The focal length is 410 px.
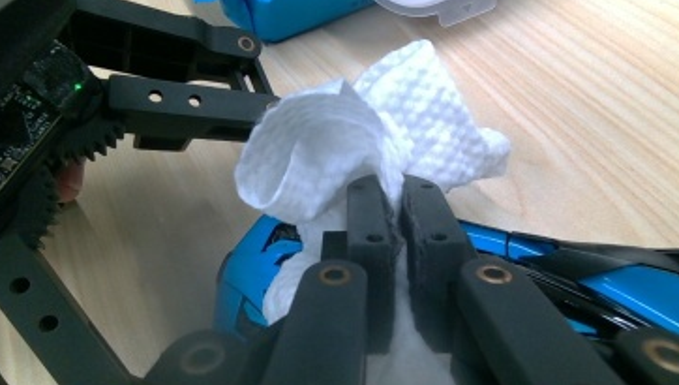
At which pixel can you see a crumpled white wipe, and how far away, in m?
(379, 138), 0.088 m

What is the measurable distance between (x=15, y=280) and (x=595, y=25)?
0.223 m

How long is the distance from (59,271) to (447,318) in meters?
0.165

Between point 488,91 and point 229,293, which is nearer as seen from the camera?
point 229,293

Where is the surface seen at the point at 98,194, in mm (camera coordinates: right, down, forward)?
(-107, 1, 185)

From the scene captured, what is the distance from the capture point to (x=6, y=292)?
0.292 ft

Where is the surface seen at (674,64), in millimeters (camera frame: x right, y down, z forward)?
(136, -52, 158)

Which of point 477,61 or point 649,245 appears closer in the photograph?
point 649,245

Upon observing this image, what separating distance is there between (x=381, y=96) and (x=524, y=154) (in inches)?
3.42

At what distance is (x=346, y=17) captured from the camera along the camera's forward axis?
207mm

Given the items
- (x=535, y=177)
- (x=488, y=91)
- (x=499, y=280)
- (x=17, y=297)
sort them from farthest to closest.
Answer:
(x=488, y=91), (x=535, y=177), (x=17, y=297), (x=499, y=280)

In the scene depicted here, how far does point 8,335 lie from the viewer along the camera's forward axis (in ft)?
0.525

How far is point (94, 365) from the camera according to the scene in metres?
0.093

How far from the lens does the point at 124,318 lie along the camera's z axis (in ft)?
0.507

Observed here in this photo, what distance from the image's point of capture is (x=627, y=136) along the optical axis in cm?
14.8

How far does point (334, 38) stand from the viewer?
7.94 inches

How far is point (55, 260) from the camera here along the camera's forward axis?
17.3 centimetres

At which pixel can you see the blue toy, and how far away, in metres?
(246, 286), 0.115 metres
